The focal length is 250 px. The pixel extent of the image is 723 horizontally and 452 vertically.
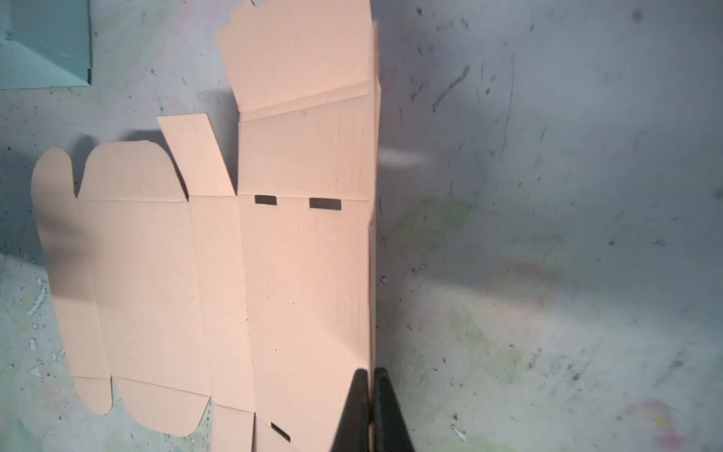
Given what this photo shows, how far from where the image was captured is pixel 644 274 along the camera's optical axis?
133 mm

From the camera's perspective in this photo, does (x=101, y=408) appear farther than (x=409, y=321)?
Yes

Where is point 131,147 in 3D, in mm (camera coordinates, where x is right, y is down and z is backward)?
(-166, -58, -178)

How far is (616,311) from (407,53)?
17.8 cm

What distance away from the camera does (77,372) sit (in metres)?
0.220

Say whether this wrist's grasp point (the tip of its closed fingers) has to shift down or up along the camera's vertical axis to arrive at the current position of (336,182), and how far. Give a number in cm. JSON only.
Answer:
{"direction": "up", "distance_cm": 7.6}

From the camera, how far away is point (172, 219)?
0.577ft

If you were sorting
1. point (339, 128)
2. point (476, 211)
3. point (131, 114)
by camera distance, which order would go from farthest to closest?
point (131, 114), point (476, 211), point (339, 128)

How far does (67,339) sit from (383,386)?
0.296 meters

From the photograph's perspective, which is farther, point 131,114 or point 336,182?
point 131,114

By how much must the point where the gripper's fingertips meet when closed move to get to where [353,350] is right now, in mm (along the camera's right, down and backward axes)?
(-7, 5, -37)

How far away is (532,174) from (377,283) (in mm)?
106

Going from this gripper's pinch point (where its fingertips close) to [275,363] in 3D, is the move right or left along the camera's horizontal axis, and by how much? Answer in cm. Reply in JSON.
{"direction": "left", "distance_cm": 5.7}

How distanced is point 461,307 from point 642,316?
0.092m

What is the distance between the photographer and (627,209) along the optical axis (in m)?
0.133

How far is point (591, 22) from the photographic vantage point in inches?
5.16

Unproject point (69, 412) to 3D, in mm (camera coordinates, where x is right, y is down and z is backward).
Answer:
(-271, 149, -231)

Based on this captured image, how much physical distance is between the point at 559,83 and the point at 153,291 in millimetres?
290

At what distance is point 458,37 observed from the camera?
144 mm

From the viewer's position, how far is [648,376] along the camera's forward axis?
0.136m

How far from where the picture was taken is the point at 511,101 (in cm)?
14.1

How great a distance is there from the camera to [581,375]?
0.142m

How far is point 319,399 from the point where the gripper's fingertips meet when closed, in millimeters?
71

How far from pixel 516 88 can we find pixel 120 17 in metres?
0.283

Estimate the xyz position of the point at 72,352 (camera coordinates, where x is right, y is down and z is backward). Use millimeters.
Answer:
(-254, 92, -218)

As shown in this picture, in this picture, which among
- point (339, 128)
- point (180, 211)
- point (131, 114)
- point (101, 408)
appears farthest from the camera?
point (101, 408)

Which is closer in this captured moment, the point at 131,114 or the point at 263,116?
the point at 263,116
